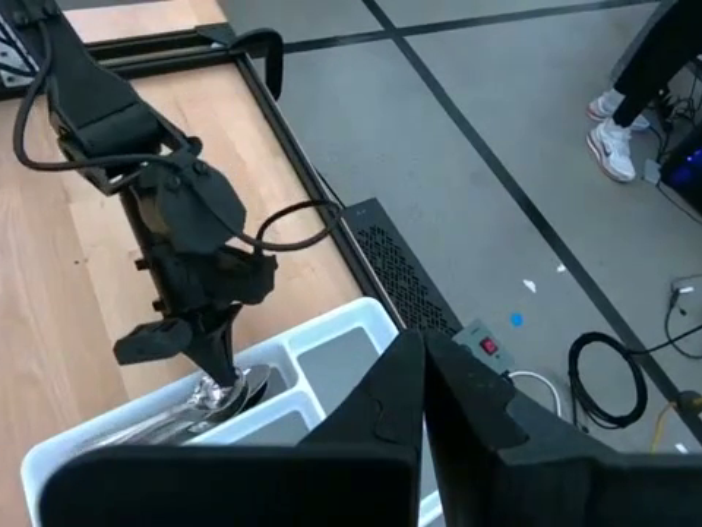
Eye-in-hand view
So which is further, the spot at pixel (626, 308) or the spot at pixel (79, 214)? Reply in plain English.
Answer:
My answer is the spot at pixel (626, 308).
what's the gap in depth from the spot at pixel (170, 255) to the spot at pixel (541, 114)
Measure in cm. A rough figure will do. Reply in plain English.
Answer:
185 cm.
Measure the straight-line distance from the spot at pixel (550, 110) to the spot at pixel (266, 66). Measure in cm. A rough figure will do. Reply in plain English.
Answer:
Around 189 cm.
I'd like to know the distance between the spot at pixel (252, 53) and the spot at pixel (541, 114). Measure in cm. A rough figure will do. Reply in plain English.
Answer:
Close to 186 cm.
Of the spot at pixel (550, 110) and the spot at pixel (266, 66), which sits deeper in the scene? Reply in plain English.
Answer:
The spot at pixel (550, 110), by depth.
